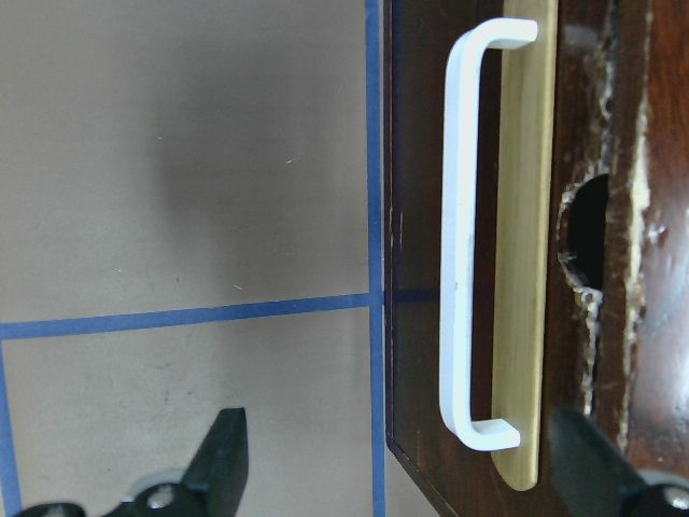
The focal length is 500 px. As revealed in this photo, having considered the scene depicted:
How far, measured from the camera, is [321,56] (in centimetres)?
33.0

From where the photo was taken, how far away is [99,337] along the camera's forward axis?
0.316m

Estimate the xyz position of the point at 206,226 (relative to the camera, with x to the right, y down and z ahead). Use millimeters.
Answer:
(-95, -20, 325)

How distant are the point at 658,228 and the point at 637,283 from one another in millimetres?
18

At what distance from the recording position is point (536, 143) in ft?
0.614

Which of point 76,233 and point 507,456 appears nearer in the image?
point 507,456

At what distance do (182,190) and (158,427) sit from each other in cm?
15.7

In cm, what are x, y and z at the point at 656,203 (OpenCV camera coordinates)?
(9.4, -1.7, 15.5)

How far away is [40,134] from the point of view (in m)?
0.292

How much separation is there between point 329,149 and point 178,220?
110 millimetres

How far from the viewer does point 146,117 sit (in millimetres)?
307

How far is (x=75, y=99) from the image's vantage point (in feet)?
0.966

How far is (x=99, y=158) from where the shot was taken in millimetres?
302

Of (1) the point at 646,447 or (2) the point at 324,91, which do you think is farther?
(2) the point at 324,91

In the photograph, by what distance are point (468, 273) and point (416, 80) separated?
0.151 m

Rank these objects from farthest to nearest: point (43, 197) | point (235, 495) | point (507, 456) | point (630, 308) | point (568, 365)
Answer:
point (43, 197) > point (507, 456) > point (568, 365) > point (630, 308) > point (235, 495)

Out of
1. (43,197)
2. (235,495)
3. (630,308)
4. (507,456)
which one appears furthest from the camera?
(43,197)

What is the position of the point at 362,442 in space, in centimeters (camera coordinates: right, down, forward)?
(0.7, 13.8, 37.7)

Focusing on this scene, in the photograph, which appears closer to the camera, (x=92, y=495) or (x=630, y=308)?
(x=630, y=308)

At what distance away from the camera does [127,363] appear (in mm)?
323

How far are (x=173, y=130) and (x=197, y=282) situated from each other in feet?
0.318

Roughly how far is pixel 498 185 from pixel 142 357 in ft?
0.809

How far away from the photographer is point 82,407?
1.045ft
